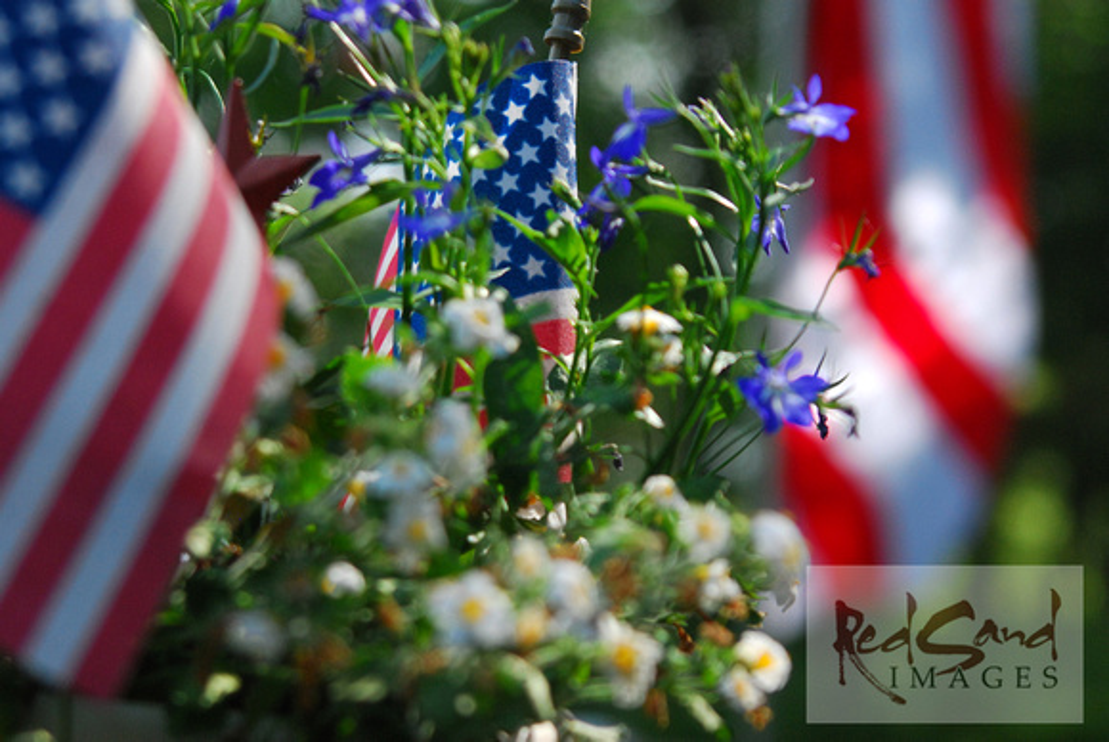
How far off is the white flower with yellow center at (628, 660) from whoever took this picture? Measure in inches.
roughly 11.5 inches
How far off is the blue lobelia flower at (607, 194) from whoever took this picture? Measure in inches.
roughly 15.1 inches
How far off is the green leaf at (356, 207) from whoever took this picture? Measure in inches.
roughly 14.4 inches
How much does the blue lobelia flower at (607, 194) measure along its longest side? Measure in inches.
roughly 0.8 inches
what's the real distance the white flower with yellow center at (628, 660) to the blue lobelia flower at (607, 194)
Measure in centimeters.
roughly 12.6 centimeters
